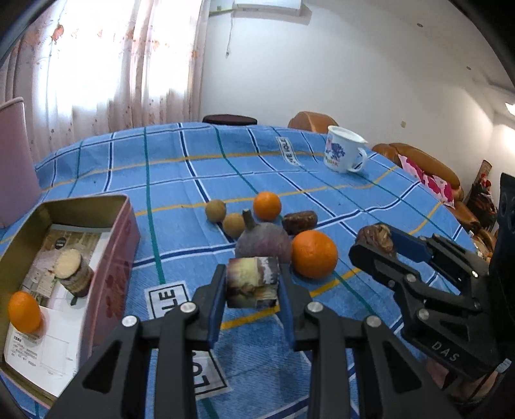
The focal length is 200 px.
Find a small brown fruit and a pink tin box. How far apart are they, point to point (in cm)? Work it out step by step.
Small brown fruit: pixel (215, 208), depth ≈ 21.6 cm
Pink tin box: pixel (102, 307), depth ≈ 9.0 cm
Offset across the image ≈ 8.8 cm
Depth offset = 21.6 - 9.0 = 12.6 cm
Total distance = √(offset across the image² + depth offset²) = √(8.8² + 12.6²) = 15.4 cm
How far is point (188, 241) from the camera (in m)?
0.193
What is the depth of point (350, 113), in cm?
205.2
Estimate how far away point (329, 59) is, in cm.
167.8
